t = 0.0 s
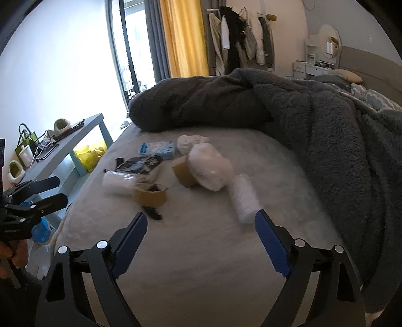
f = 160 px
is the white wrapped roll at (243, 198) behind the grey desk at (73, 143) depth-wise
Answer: No
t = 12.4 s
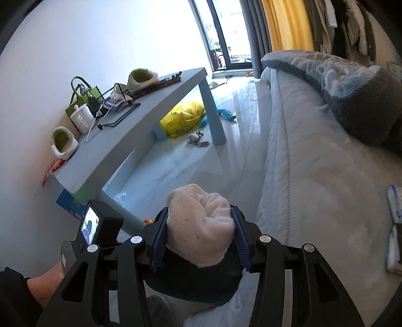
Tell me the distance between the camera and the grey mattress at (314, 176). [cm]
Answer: 14.9 centimeters
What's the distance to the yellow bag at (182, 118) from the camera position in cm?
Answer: 102.4 centimeters
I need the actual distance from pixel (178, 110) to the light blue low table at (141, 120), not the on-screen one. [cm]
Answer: 74.0 centimeters
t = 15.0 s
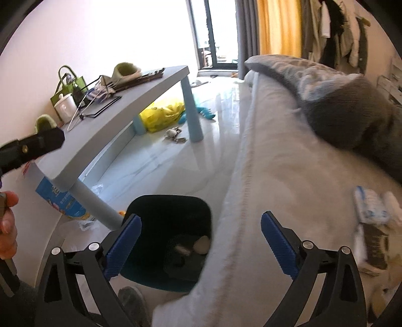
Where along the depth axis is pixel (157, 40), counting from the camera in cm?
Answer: 101.1 centimeters
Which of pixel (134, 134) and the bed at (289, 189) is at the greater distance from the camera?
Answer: Pixel (134, 134)
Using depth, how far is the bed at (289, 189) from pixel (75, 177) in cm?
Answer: 40.0 centimeters
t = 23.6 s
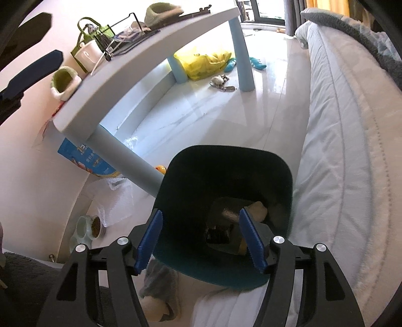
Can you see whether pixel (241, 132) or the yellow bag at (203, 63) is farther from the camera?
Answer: The yellow bag at (203, 63)
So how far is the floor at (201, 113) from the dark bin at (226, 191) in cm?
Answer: 44.0 centimeters
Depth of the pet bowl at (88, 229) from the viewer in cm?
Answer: 57.4 centimeters
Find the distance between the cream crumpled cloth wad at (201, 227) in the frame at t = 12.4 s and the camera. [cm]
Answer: 9.5 centimeters
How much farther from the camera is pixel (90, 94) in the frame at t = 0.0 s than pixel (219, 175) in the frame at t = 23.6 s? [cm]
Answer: 89.2 centimeters
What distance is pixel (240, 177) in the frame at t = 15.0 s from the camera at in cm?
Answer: 21.2 centimeters
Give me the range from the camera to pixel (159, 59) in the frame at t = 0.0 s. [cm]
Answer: 149.3 centimeters
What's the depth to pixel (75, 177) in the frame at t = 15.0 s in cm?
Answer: 26.2 centimeters
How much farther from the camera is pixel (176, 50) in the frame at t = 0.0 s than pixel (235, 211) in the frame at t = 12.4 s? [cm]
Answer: 133.4 centimeters
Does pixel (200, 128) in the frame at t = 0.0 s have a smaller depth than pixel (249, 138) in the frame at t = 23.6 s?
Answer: Yes
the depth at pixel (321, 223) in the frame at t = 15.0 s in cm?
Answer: 12.0 centimeters
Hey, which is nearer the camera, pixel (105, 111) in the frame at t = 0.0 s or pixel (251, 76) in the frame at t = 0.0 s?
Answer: Pixel (251, 76) in the frame at t = 0.0 s
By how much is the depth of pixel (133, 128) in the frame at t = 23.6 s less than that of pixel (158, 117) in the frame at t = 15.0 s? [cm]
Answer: 18.0 centimeters
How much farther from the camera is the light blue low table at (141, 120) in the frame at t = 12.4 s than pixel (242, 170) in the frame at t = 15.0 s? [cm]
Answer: 14.3 centimeters
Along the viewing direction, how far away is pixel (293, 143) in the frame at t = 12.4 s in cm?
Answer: 20.5 centimeters
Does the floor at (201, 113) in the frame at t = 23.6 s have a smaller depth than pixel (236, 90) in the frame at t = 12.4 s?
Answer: Yes
